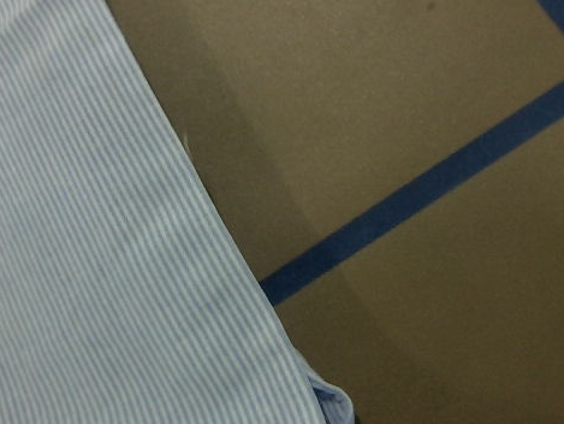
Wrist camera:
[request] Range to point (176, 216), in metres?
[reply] Somewhere near 0.193 metres.
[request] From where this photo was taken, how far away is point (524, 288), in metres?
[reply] The camera is 0.175 metres from point (524, 288).
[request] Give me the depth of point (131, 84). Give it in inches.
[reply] It's about 8.0 inches away.
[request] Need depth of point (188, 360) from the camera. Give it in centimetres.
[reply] The camera is 18.4 centimetres from point (188, 360).
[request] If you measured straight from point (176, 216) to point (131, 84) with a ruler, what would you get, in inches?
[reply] They're about 2.0 inches apart.
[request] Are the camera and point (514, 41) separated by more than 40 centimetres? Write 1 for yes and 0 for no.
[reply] 0
